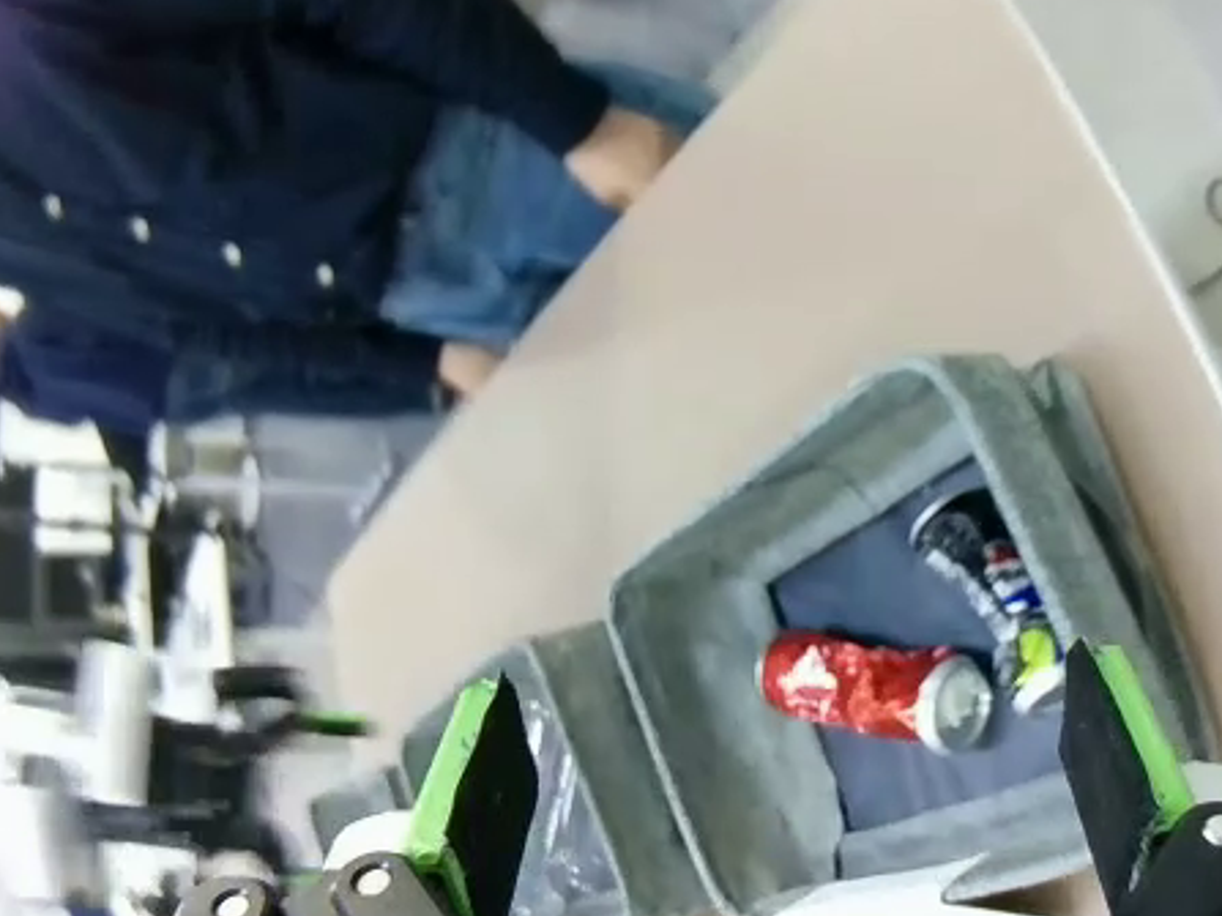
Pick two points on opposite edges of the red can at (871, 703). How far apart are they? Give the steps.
Real size ≈ 4.7 cm
Edge pixels: (865, 734), (884, 648)
Size in the image = √((884 - 865)² + (734 - 648)²) = 88 px
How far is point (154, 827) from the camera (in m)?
0.416
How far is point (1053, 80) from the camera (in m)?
0.486
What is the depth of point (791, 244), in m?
0.632
